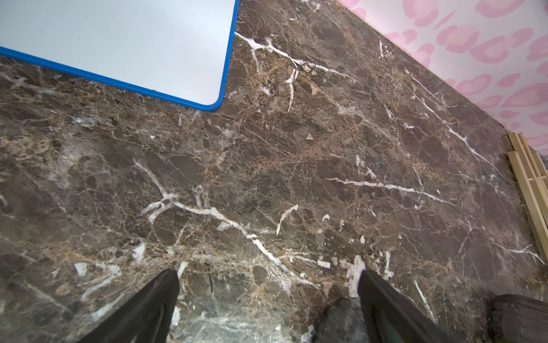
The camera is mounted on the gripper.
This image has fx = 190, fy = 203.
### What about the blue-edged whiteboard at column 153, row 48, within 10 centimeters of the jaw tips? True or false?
False.

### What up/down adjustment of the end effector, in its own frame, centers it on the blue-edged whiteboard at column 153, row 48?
Up: 10.6 centimeters.

